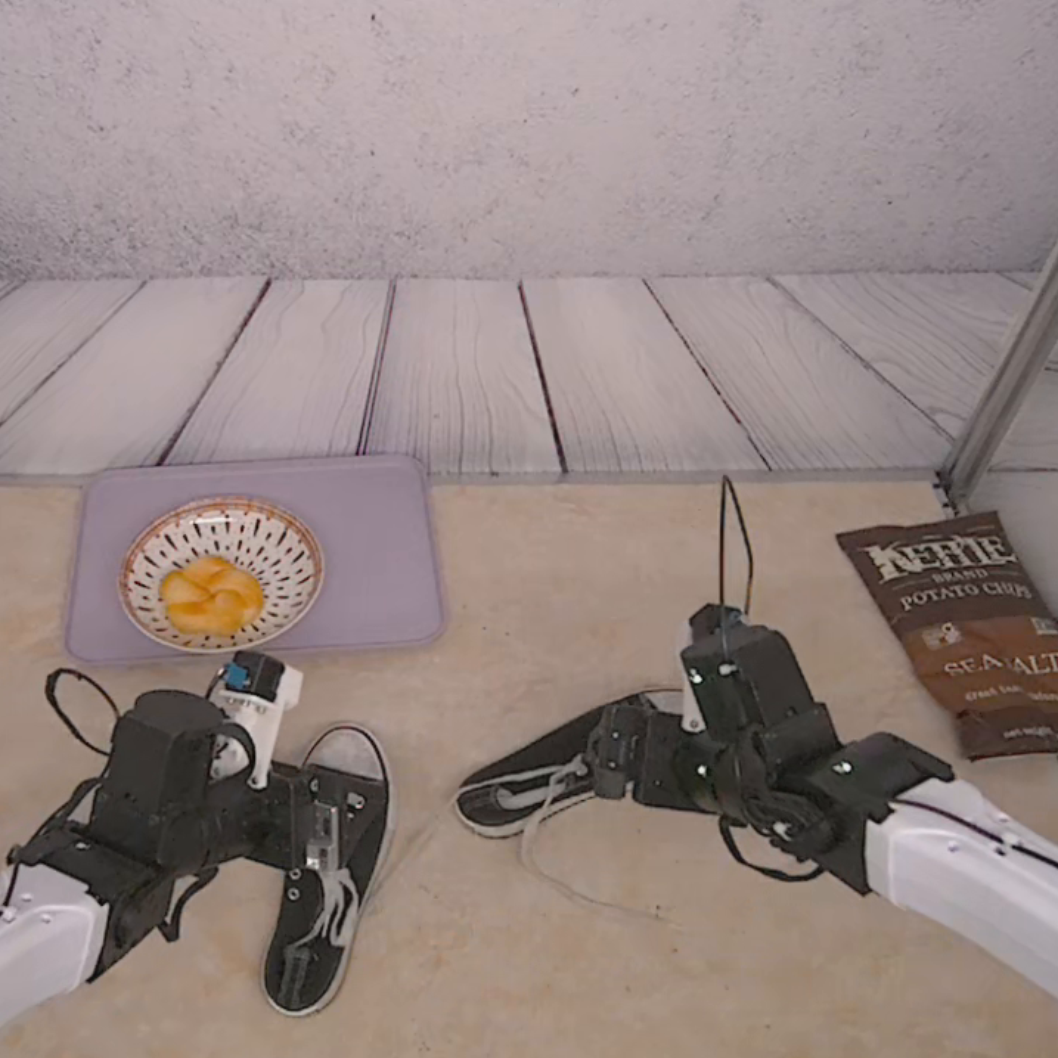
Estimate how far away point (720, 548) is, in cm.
67.3
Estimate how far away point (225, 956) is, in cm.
89.1
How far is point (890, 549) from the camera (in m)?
1.145
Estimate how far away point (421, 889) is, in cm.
93.1
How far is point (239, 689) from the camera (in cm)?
78.3
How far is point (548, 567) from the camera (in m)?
1.163
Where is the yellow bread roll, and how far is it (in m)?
(211, 596), 1.081 m
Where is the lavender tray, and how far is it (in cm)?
(179, 561), 114.5 cm
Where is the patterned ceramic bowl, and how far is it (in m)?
(219, 573), 1.104 m
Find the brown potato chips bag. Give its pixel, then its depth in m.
(956, 588), 1.097 m
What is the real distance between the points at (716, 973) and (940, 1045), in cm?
16.5
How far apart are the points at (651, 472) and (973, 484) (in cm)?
35.4
